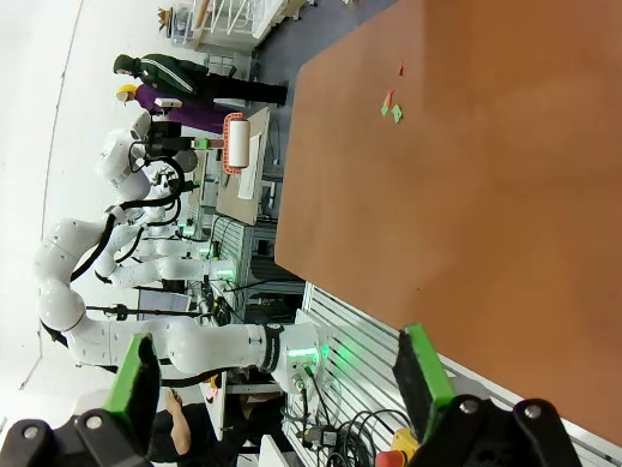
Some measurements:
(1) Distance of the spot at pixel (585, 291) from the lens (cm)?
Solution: About 38.2 centimetres
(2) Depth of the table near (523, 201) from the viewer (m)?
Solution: About 0.480 metres
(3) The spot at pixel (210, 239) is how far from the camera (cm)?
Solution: About 290.8 centimetres
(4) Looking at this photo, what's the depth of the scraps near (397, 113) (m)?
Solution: About 0.773 metres
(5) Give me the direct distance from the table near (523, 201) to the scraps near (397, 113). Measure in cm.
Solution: About 35.8 centimetres
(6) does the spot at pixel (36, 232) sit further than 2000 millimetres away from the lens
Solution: Yep
